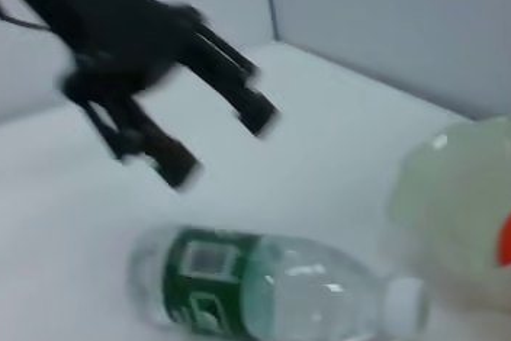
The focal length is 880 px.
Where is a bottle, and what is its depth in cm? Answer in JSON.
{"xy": [250, 288], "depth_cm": 49.3}
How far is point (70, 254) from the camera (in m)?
0.648
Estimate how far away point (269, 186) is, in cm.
71.0
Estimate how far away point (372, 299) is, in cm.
48.5
